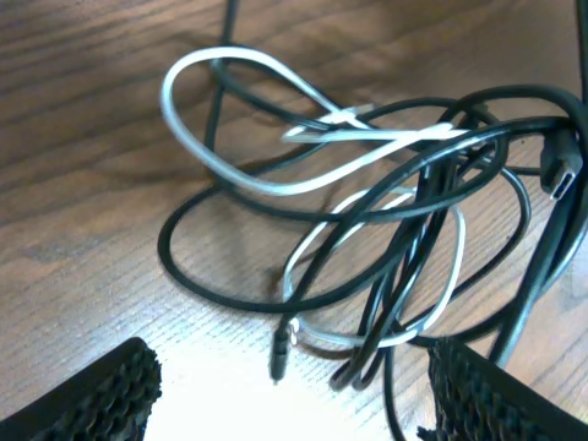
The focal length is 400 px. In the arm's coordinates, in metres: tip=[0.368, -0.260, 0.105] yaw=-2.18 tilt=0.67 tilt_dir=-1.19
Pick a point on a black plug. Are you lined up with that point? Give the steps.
Black plug: at (570, 159)
Spot straight below the gripper: (201, 307)
Gap right in the image ≈ 0.089 m
Gap up in the image ≈ 0.056 m
Image right, in the arm's axes = (cos(yaw), sin(yaw)) = (cos(-2.18), sin(-2.18)) = (-0.572, -0.820)
Image up, in the arm's axes = (-sin(yaw), cos(yaw)) = (0.820, -0.572)
Move = gap right × image right + gap up × image up = 0.089 × (-0.572, -0.820) + 0.056 × (0.820, -0.572) = (-0.005, -0.105) m
New position = tip + move = (0.368, -0.260) + (-0.005, -0.105) = (0.363, -0.365) m
Length of the move = √((-0.005)² + (-0.105)²) = 0.105 m
Lined up (within 0.02 m)? 0.105 ≥ 0.02, so no
